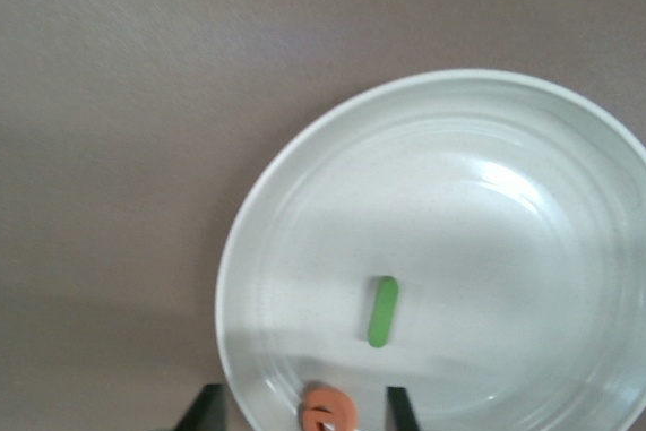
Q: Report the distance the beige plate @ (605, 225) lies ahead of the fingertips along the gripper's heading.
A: About 3.3 cm
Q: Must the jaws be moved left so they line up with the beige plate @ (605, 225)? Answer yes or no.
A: No
